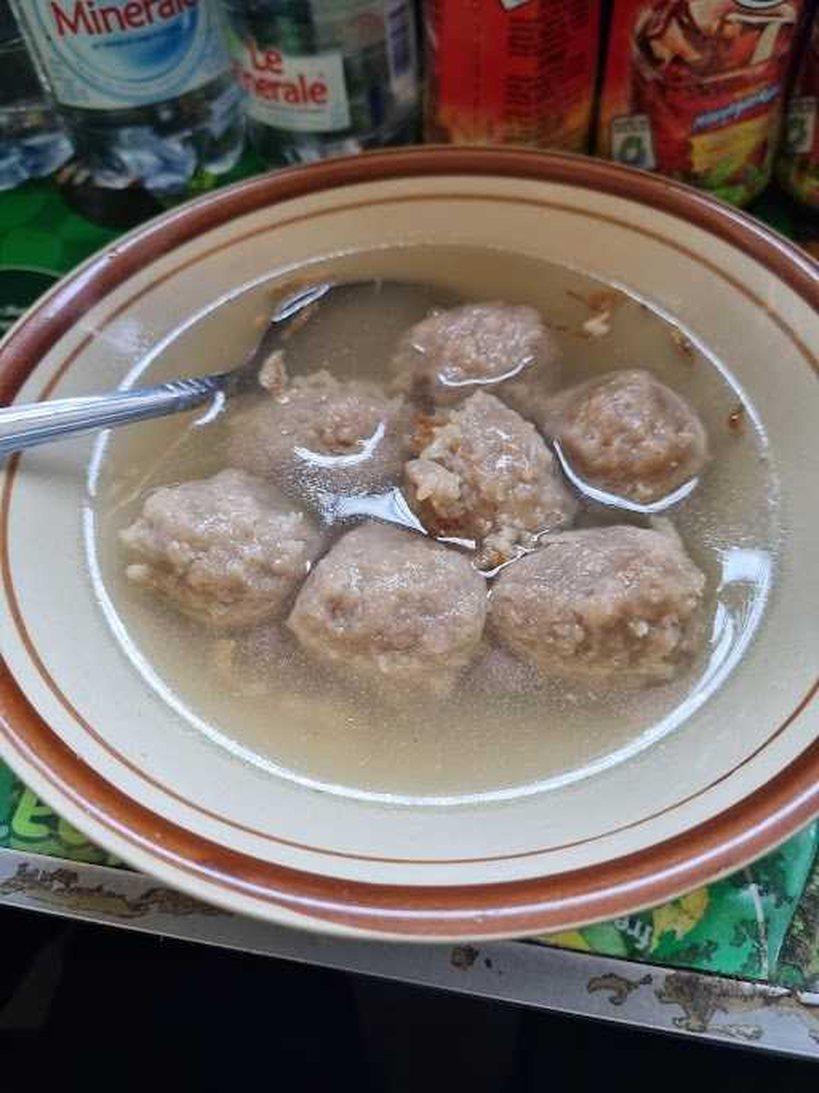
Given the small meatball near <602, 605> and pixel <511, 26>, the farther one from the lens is pixel <511, 26>.
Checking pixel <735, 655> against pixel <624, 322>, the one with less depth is pixel <735, 655>.
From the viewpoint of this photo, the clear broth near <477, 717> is 13 inches away.
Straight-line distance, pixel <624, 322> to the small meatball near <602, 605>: 4 inches.
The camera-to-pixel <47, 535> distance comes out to 13 inches.
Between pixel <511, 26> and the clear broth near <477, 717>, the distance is 7 inches.
